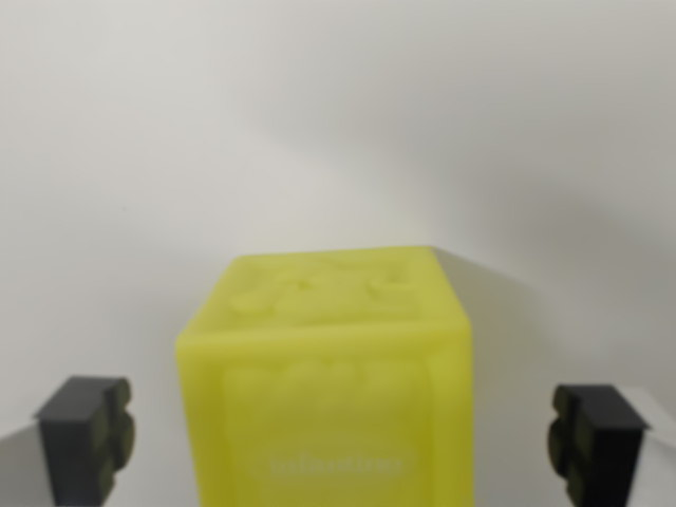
| the spot at (71, 448) to the spot at (552, 31) dist (centimeters) | 13.4 |
| Distance (the spot at (401, 18), the spot at (105, 181)) (centimeters) | 8.4 |
| the spot at (105, 181) depth estimate (centimeters) | 13.7 |
| the spot at (504, 202) depth value (centimeters) | 13.9 |
| viewer distance to the spot at (552, 31) (centimeters) | 12.8 |
